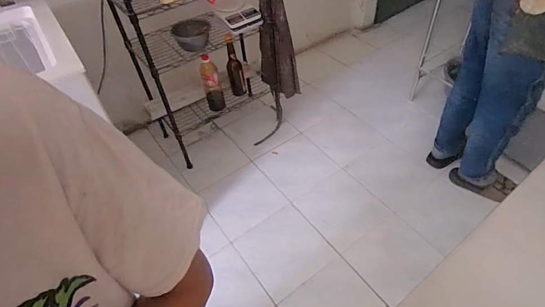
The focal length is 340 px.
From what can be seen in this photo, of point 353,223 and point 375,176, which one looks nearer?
point 353,223

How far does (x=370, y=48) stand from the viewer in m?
2.158

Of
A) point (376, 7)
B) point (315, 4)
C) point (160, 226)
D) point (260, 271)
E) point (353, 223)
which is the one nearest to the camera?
point (160, 226)

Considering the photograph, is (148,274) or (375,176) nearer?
(148,274)

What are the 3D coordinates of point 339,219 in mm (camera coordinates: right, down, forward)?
(272, 270, 1385)

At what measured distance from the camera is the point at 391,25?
89.92 inches

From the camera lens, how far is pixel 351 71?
203.4cm

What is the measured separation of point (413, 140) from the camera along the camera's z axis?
1.662 meters

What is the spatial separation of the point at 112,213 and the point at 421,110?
1.794m

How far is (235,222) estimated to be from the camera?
138.5cm

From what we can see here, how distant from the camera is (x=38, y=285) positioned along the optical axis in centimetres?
24.8

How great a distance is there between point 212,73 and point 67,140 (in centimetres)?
125.6

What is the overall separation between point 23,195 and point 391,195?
4.676 feet

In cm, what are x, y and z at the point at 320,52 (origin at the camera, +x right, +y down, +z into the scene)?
(30.0, -62.8, 210.8)

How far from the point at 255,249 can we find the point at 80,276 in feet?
3.535

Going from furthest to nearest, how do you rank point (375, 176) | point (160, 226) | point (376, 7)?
1. point (376, 7)
2. point (375, 176)
3. point (160, 226)

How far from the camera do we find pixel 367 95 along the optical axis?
6.239 feet

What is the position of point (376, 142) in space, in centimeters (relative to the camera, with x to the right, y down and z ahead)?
(51.3, -5.5, 166.3)

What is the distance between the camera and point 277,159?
5.201 feet

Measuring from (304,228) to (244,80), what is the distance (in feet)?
2.362

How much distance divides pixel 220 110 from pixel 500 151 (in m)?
1.129

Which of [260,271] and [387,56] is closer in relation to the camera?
[260,271]

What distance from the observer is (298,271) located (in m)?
1.247
